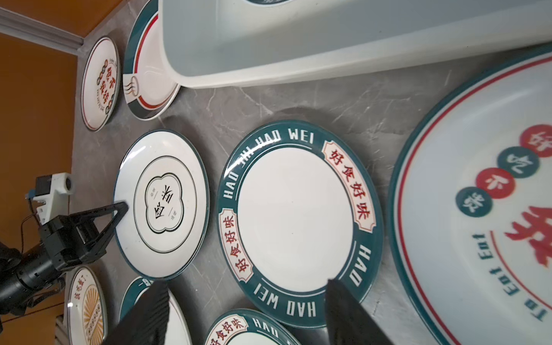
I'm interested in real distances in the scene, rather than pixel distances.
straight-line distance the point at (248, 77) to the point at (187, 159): 0.206 metres
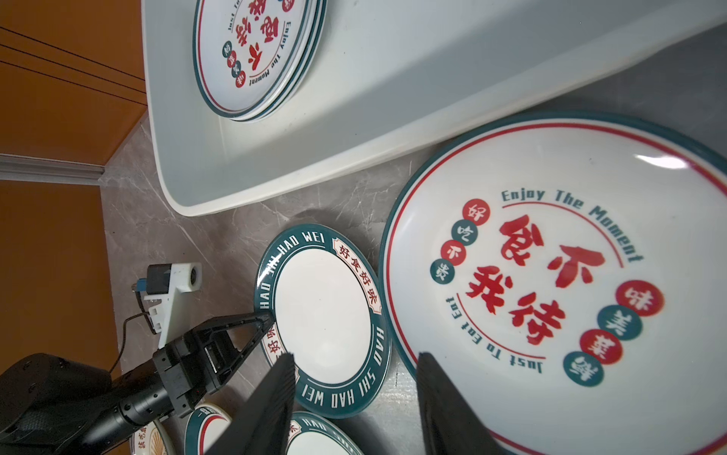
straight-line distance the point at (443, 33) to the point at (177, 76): 0.309 metres
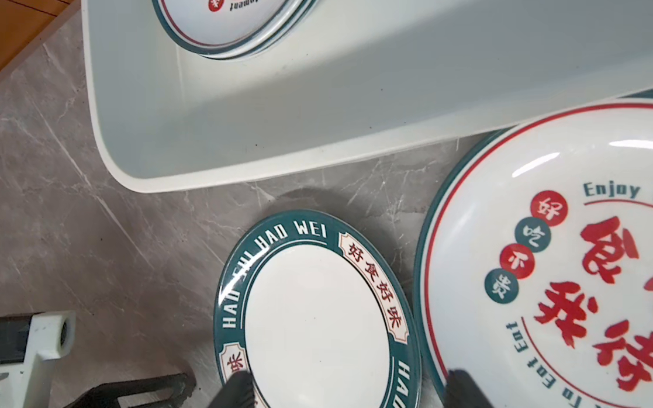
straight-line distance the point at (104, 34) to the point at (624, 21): 0.361 metres
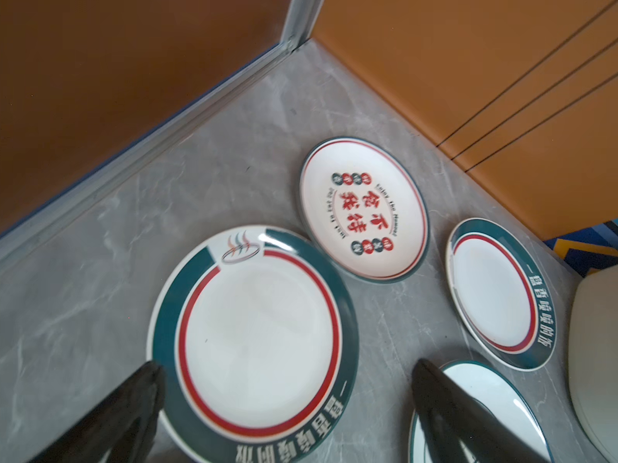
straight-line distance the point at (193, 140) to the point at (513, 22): 0.449 metres
